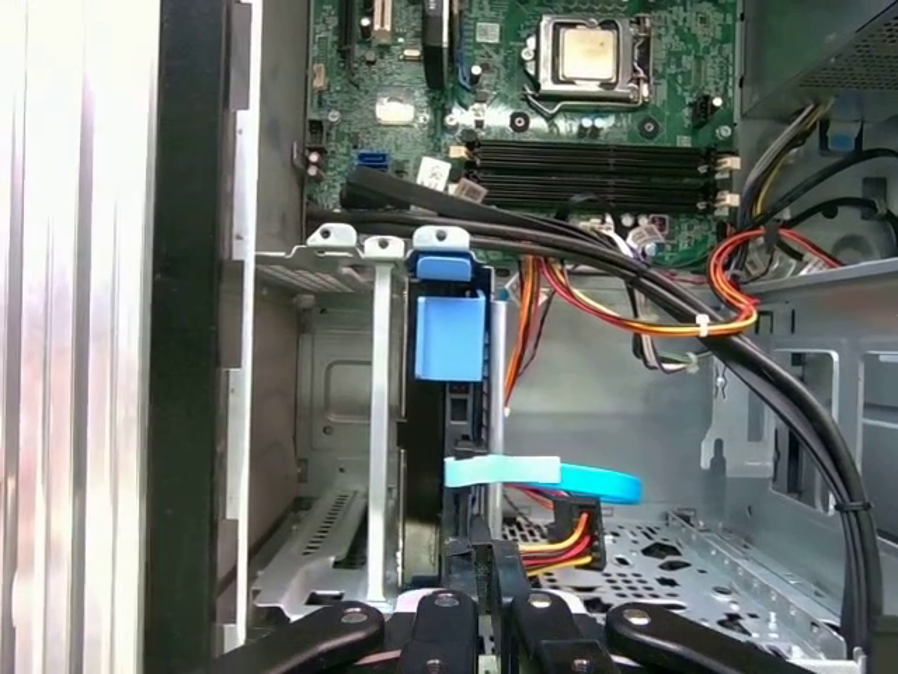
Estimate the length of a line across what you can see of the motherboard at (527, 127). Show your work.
Physical span ≈ 24.1 cm
Edges: (310, 120), (733, 134)
Span in the image = √((733 - 310)² + (134 - 120)²) = 423 px
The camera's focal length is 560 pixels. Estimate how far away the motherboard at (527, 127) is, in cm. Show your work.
Depth = focal length · physical span / span in the image = 560 · 24.1 / 423 = 31.9 cm
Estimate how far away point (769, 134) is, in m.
0.33
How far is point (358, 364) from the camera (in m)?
0.33
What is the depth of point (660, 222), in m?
0.31
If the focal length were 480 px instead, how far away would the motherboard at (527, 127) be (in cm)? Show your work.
Depth = focal length · physical span / span in the image = 480 · 24.1 / 423 = 27.3 cm
